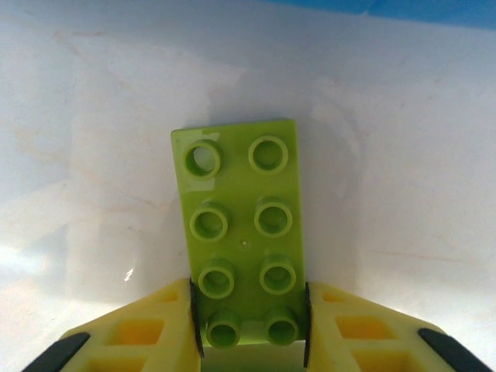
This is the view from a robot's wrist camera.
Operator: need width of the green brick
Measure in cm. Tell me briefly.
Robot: The estimated width of the green brick is 3.1 centimeters.
